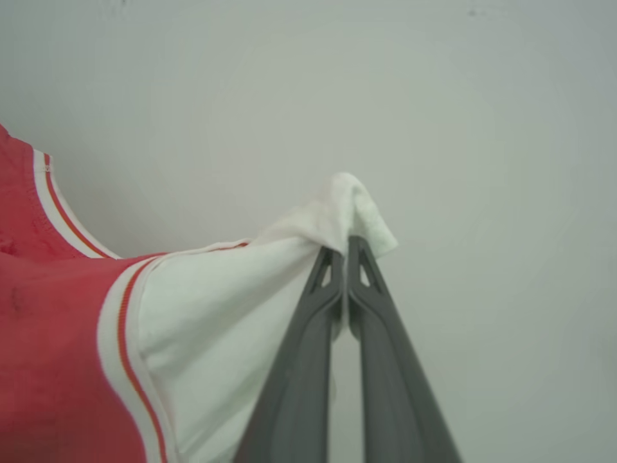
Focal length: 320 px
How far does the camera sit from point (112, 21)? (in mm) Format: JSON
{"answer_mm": 316}
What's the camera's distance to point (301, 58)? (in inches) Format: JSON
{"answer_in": 11.7}
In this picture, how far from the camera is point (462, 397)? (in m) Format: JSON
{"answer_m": 0.368}
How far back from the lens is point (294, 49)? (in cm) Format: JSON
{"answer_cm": 29.5}
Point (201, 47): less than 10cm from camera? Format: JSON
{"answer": false}
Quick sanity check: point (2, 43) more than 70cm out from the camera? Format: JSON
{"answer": false}
